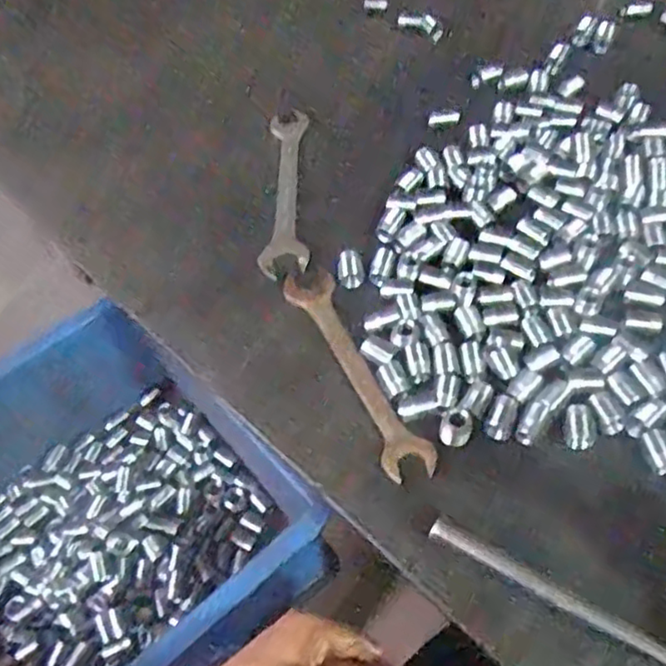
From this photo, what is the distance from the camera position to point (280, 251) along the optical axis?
0.502 m

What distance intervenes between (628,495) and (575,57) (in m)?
0.418

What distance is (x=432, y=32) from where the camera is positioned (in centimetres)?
65.8

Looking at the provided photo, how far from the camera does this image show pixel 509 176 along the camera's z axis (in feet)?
1.724

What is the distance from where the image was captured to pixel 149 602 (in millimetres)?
544

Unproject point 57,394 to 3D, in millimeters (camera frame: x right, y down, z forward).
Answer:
(-269, 60, 644)

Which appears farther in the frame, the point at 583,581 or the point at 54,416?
the point at 54,416

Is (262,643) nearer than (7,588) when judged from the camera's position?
Yes

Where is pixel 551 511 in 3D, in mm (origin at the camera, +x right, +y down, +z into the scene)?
(128, 104, 387)

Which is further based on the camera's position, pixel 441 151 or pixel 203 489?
pixel 203 489

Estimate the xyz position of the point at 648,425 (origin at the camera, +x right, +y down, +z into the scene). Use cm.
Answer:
(19.2, 5.6, 40.2)

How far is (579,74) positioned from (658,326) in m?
0.276

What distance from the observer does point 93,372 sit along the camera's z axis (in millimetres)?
658

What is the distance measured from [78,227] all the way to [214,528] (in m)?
0.293

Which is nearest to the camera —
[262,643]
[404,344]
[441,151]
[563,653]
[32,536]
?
[563,653]

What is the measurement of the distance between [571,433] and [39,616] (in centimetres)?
44.8

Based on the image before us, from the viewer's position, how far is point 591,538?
37.8cm

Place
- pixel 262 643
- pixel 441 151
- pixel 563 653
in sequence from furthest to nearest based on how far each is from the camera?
1. pixel 441 151
2. pixel 262 643
3. pixel 563 653

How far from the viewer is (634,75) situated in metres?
0.590

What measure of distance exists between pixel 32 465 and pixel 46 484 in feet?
0.079

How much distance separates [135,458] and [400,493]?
0.344 m

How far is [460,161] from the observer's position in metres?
0.537

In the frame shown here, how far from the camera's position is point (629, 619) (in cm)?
35.4
